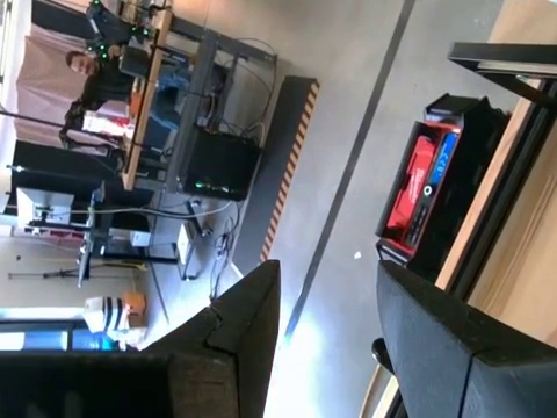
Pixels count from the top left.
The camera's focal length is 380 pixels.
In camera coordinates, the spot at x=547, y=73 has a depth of 0.22 metres.
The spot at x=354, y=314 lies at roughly 1.80 metres from the camera.
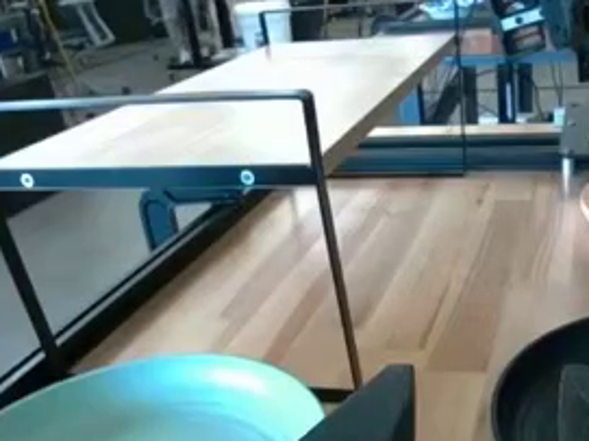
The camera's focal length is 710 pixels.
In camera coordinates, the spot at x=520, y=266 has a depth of 0.52 metres.
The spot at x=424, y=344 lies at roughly 0.45 metres from the camera.
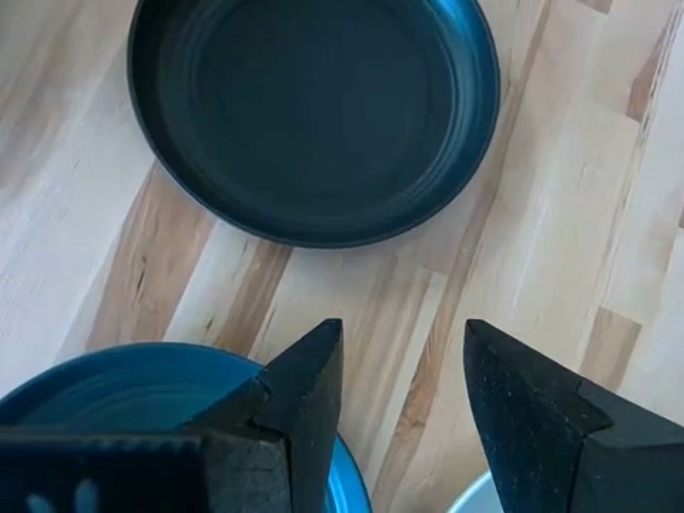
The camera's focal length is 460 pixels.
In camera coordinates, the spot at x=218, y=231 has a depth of 0.26 metres.
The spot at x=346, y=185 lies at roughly 0.26 metres from the camera.
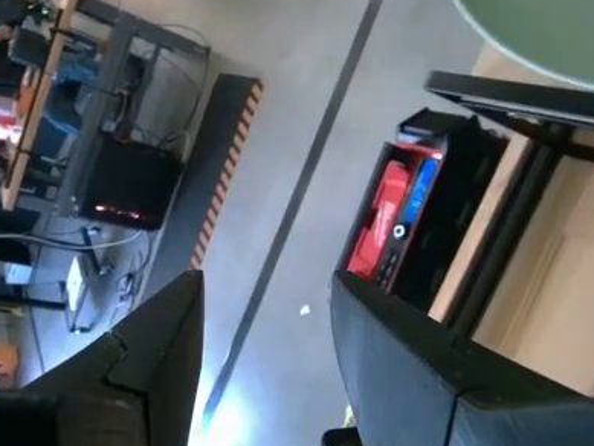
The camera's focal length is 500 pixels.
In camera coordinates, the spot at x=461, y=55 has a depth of 1.57 metres.
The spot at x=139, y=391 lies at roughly 0.06 metres from the camera.
